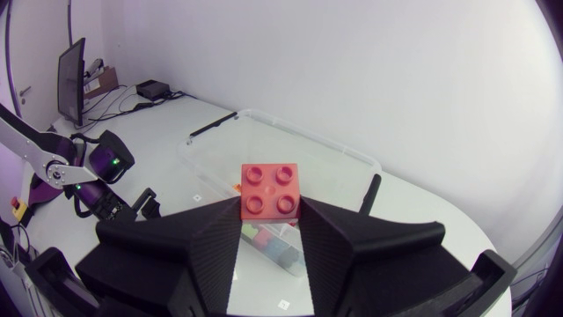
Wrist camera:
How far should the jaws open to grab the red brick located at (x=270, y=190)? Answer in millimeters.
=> About 29 mm.
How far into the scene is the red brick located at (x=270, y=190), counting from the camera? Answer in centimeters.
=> I'd estimate 9.8 cm.
